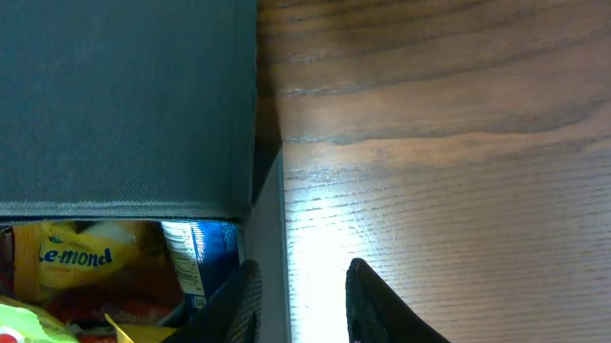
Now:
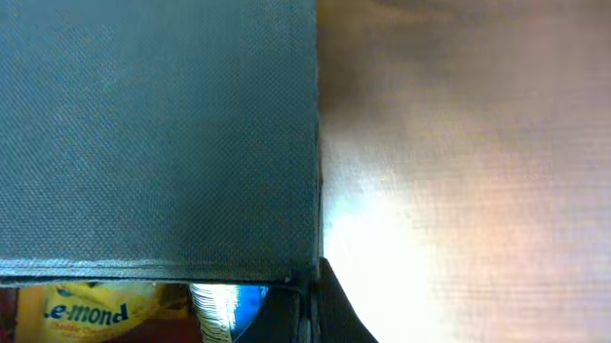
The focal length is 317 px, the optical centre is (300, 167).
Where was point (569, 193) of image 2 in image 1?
[417, 293]
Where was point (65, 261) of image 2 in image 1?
moved
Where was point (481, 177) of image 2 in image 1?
hidden
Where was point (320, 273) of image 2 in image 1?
on the gripper
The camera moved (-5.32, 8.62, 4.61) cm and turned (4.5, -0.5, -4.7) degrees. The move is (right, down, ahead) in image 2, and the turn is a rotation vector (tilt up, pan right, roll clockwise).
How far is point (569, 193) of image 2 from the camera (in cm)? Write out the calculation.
Same point in image 1: (417, 293)
Lens distortion: small
With the camera's turn undone = (417, 293) rotated by (-4.5, 0.5, 4.7) degrees = (412, 333)
Disparity in x = 412 - 569 = -157 px
Pixels from centre = 412 - 300 = 112 px
Depth = (focal length × move right - pixels from centre × move ahead) / disparity = (317 × (-5.32) - 112 × 4.61) / (-157) = (-1686.44 - 516.32) / (-157) = -2202.76 / (-157) = 14.0 cm
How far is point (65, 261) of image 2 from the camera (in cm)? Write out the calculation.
Same point in image 1: it moved, so can't triangulate
Depth by eye ≈ 7.5 cm
